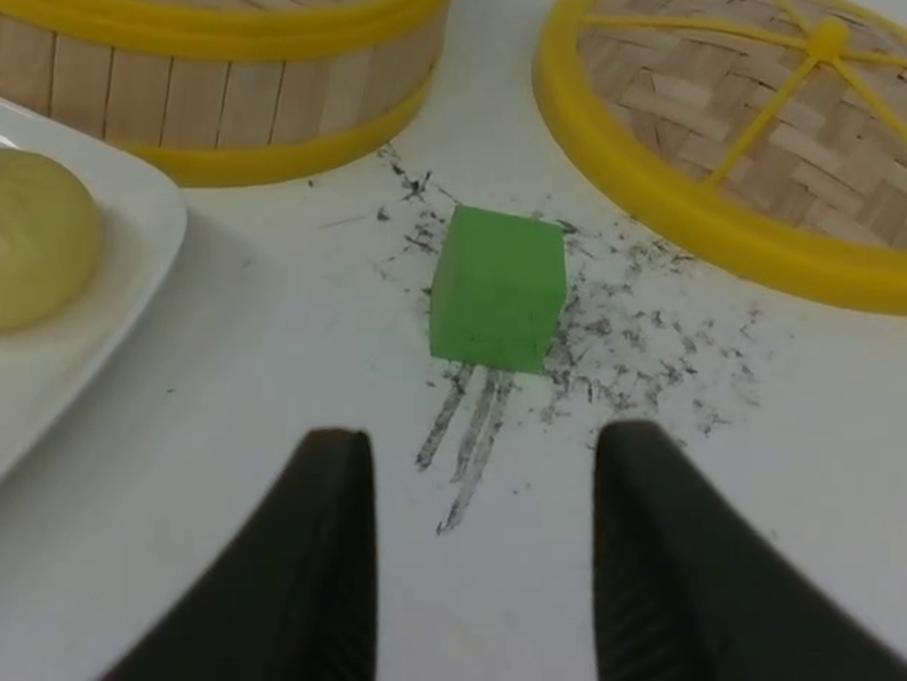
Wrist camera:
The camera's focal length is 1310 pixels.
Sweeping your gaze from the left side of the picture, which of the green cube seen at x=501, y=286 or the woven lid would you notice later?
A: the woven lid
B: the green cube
A

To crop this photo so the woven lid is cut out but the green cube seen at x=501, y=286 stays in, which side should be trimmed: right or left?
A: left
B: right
B

